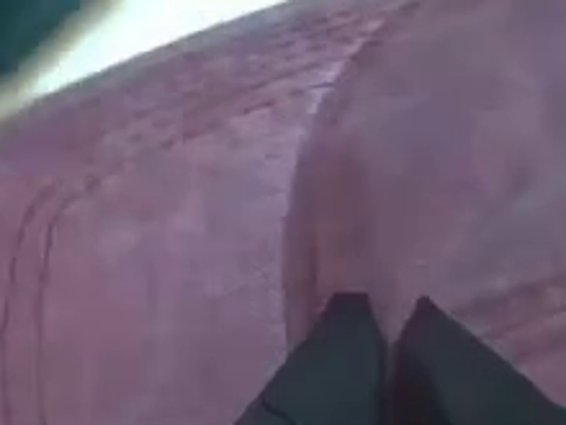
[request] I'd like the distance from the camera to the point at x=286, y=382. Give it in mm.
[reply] It's 80 mm away.
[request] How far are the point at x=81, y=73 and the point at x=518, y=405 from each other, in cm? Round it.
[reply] My estimate is 13 cm.
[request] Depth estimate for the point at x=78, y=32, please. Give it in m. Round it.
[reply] It's 0.18 m away.
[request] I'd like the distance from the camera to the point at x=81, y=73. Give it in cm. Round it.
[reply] Close to 18 cm.
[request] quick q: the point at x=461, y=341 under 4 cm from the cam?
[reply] no
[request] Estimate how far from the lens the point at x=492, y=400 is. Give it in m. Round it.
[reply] About 0.07 m.
